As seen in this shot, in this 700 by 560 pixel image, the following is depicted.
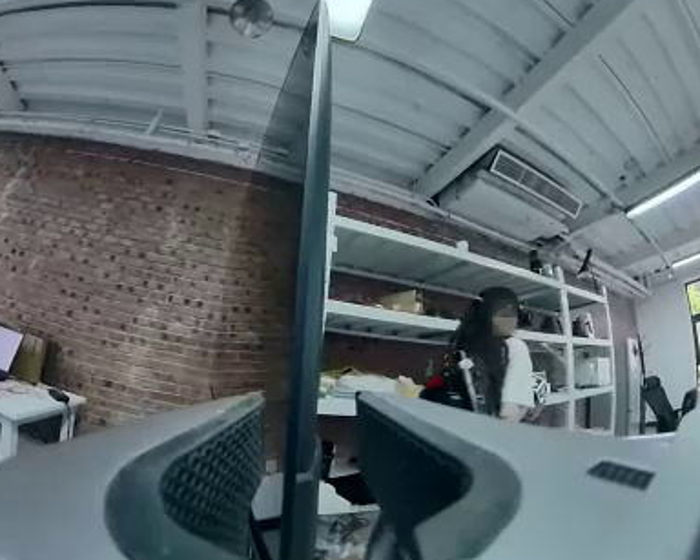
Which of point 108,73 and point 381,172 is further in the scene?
point 381,172

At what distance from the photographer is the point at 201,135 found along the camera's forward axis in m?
1.695

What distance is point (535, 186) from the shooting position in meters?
2.047

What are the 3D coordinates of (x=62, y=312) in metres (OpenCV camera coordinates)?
(-1.748, 0.238, 1.161)

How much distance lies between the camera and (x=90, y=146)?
1430 millimetres

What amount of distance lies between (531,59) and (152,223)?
8.819ft

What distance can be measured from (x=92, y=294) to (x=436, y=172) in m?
2.744

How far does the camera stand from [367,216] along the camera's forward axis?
2.199 meters

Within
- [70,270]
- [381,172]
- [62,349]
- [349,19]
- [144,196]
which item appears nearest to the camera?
[349,19]

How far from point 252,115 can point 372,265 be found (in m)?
1.475

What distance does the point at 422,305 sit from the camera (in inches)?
61.90

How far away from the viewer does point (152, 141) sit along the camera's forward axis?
5.018 ft

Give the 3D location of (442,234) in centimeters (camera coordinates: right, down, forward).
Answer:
(84.6, -40.9, 247.0)

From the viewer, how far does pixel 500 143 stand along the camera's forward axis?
1991mm

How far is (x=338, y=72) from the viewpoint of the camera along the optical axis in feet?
4.927

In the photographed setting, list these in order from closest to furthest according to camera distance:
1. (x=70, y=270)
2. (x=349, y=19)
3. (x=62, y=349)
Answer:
(x=349, y=19) → (x=62, y=349) → (x=70, y=270)

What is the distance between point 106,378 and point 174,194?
1297 mm

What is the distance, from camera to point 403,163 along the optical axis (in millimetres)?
2312

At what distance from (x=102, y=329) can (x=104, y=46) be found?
1945mm

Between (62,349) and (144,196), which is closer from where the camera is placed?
(62,349)

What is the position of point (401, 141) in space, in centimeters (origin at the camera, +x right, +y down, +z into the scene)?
(44.1, -111.0, 207.1)

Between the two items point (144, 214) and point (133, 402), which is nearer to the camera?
point (133, 402)

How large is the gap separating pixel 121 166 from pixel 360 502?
8.277ft
